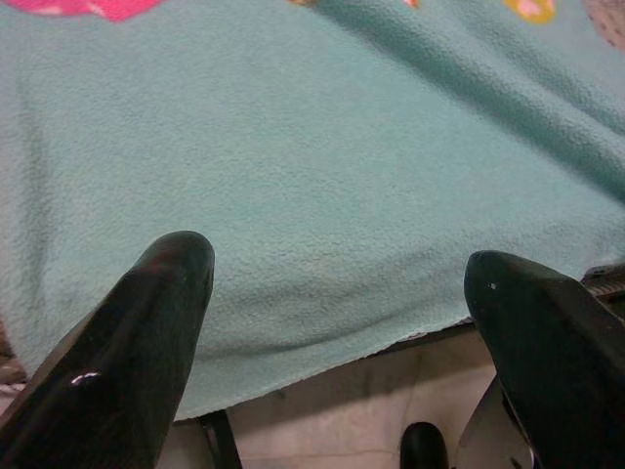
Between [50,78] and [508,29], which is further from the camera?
[508,29]

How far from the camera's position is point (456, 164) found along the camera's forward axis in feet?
0.717

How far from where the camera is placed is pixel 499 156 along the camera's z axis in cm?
22.8

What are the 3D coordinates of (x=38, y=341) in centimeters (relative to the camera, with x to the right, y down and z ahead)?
(-10.2, 4.0, 14.2)

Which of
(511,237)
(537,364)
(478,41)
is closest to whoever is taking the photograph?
(537,364)

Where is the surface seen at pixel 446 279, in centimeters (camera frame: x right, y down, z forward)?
(6.8, 2.5, 20.5)

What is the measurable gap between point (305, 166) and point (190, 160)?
5.4 cm

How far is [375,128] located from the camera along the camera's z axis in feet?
0.706

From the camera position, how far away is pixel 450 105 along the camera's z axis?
236 mm

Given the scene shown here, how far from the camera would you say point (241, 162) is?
18.5cm

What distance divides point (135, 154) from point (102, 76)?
0.156ft

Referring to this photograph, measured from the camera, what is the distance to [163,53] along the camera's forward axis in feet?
0.660

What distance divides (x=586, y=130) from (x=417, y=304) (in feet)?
0.542

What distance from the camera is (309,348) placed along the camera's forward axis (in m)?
0.200

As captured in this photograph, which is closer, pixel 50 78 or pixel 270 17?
pixel 50 78

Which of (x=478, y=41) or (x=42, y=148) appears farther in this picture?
(x=478, y=41)

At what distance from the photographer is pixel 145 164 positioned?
0.566 ft

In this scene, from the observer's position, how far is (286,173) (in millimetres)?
189

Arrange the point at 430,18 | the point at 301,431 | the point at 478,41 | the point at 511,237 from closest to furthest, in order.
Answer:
the point at 511,237 → the point at 430,18 → the point at 478,41 → the point at 301,431

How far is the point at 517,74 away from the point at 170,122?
0.226 meters

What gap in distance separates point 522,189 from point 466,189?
0.037 m

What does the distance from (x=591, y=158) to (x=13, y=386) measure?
32.6cm

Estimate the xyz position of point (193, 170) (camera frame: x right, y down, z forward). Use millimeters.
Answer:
(-56, -28, 177)
